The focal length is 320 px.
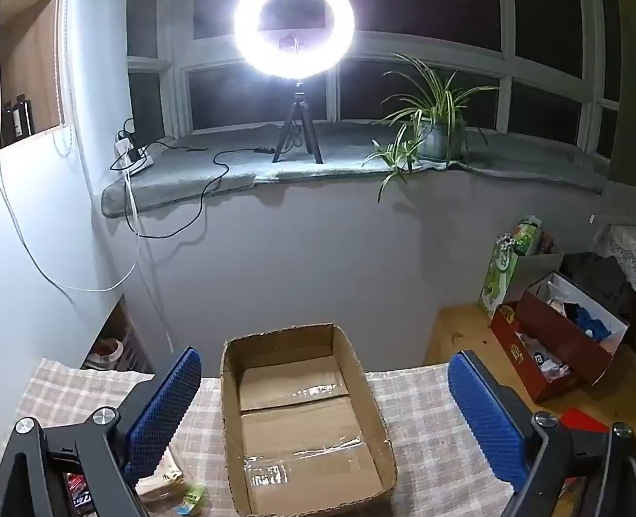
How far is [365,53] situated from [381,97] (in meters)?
0.227

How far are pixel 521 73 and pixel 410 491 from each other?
1815 millimetres

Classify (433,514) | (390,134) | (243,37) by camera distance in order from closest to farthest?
(433,514)
(243,37)
(390,134)

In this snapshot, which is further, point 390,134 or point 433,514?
point 390,134

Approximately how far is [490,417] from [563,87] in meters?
2.046

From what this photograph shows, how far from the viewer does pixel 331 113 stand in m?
1.342

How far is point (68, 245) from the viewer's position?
58.6 cm

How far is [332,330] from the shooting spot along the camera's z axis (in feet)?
1.503

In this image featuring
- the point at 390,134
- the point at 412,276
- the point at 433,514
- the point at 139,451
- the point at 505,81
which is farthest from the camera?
the point at 505,81

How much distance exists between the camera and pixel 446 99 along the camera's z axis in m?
0.616

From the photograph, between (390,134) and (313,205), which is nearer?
(313,205)

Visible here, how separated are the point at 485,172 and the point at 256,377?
70.5 cm

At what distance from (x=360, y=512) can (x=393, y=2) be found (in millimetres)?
1671

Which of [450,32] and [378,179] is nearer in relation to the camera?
[378,179]

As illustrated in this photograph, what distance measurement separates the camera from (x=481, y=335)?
81.1 cm

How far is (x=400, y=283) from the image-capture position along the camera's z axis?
0.866m

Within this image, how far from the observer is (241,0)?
508mm

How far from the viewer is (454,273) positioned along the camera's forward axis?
86.6 centimetres

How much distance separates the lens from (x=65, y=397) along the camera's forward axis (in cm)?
37.3

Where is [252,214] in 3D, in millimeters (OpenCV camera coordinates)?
(-156, -105, 742)

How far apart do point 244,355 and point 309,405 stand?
12.4 cm

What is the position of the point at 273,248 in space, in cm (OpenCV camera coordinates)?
(-11.2, -2.4, 78.8)

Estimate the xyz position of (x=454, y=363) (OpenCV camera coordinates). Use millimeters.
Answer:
(51, 39, 105)
